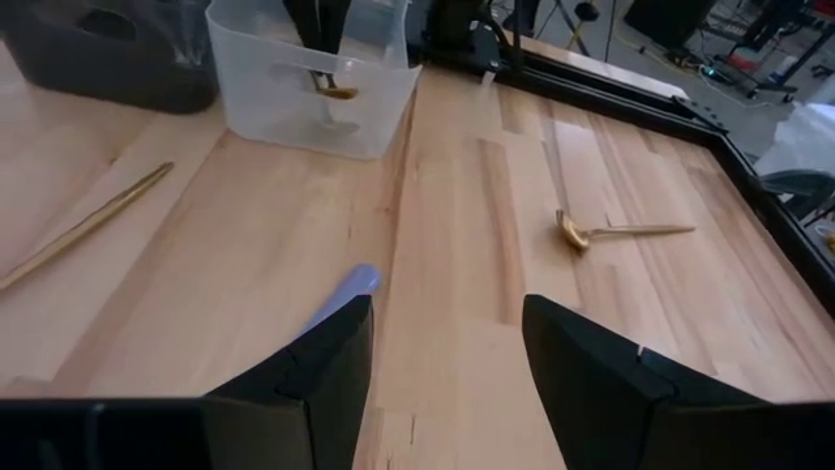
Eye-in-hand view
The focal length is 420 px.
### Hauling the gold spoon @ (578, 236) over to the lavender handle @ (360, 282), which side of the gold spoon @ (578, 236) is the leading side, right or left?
left

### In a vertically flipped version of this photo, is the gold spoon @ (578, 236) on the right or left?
right

